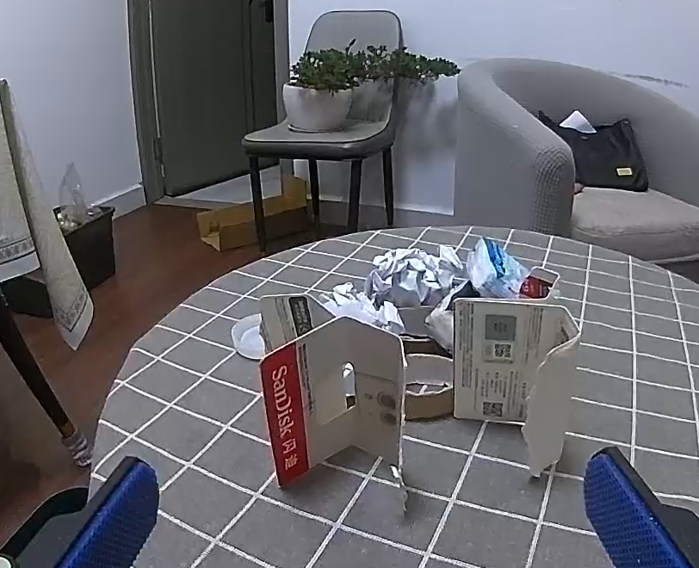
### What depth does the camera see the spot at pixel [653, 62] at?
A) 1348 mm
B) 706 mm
A

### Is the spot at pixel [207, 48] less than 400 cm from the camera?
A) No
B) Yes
B

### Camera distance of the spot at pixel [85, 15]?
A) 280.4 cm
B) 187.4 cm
B

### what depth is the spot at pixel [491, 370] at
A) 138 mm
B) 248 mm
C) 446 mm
B

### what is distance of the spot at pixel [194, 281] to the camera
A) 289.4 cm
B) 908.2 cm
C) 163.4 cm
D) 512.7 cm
C

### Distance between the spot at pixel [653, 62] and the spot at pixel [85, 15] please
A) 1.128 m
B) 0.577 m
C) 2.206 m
C

